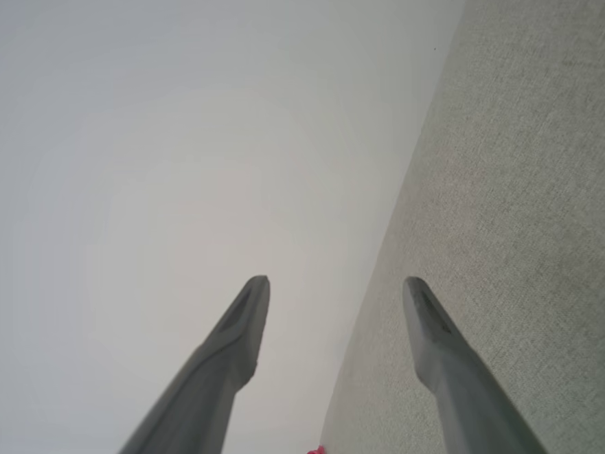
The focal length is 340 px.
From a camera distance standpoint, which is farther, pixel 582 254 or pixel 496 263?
pixel 496 263

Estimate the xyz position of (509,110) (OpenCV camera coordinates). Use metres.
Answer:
(0.122, -0.069, 0.190)

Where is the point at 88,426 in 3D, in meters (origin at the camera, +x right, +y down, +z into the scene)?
(-0.519, 0.486, 0.849)

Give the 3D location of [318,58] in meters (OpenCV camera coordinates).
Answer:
(0.023, -0.236, 0.474)

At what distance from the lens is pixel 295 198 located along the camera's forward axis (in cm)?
57.9

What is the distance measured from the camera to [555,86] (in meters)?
0.16

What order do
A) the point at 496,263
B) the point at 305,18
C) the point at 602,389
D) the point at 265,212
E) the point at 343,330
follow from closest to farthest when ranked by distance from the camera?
the point at 602,389 < the point at 496,263 < the point at 305,18 < the point at 265,212 < the point at 343,330

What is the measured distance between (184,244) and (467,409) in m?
0.60

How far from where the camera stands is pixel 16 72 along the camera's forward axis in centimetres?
45.6

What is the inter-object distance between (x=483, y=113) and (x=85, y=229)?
0.60m

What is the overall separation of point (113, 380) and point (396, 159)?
758 mm

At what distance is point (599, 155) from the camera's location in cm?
12.9

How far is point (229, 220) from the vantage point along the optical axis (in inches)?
23.37

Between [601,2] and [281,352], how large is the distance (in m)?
0.76

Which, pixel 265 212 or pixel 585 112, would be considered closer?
pixel 585 112

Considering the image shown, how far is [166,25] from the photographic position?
1.470 feet

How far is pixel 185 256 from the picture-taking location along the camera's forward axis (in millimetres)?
624

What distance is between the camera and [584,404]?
12.5cm

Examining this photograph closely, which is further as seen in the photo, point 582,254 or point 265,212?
point 265,212

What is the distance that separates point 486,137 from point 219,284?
55.3 cm

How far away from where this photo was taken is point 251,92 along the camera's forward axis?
1.625 feet

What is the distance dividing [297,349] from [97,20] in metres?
0.67

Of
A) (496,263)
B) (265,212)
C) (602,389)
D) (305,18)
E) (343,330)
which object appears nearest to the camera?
(602,389)
